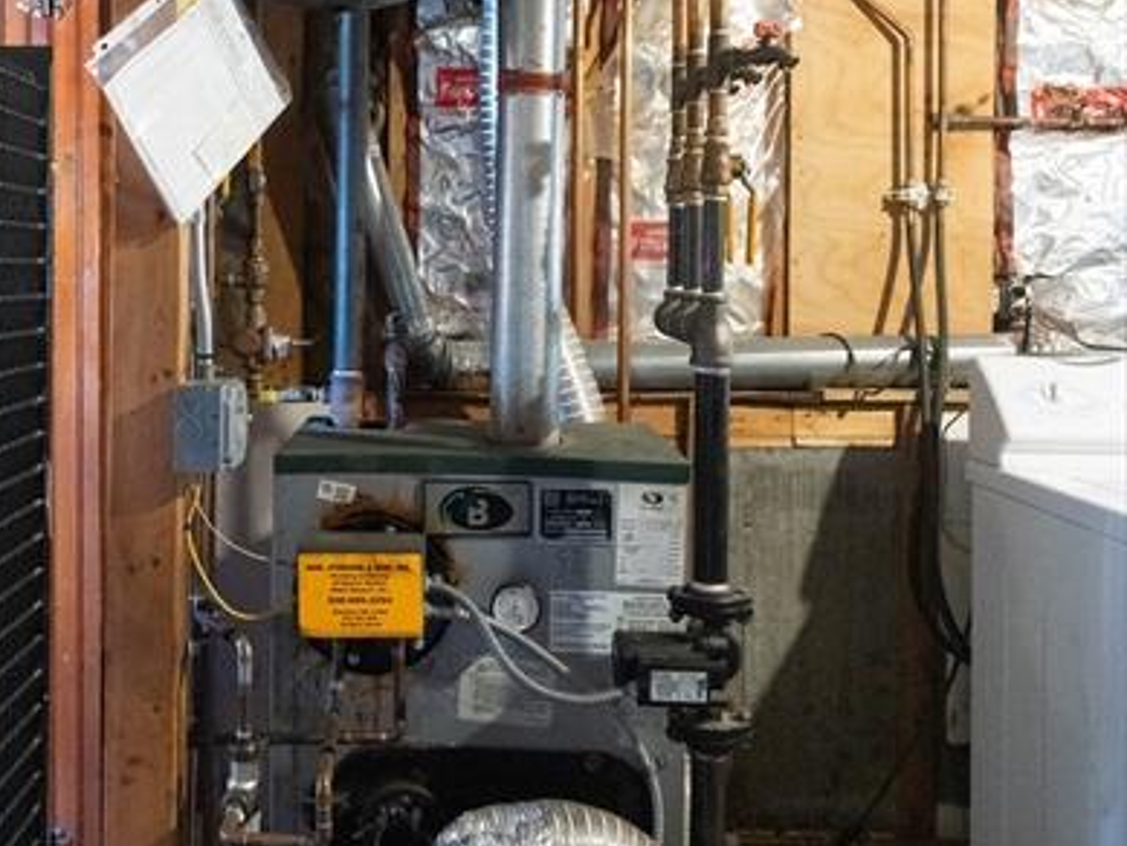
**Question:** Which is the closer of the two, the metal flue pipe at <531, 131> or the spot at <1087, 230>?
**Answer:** metal flue pipe at <531, 131>

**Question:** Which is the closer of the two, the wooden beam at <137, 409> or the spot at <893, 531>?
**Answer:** wooden beam at <137, 409>

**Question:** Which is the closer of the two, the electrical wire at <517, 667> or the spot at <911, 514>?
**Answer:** electrical wire at <517, 667>

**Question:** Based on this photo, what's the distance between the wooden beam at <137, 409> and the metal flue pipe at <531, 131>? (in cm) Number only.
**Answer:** 61.1

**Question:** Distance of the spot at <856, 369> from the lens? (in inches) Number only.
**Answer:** 91.8

